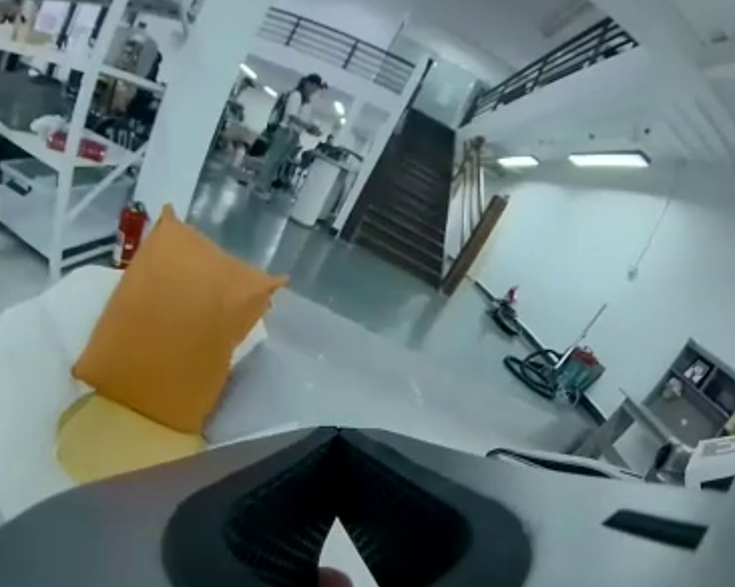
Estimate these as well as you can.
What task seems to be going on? Holding a white pointed item
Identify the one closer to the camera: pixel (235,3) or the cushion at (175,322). the cushion at (175,322)
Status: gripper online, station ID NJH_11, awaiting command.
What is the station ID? NJH_11
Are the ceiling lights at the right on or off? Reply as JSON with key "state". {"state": "on"}
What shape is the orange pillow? The orange pillow is roughly square with pointed corners.
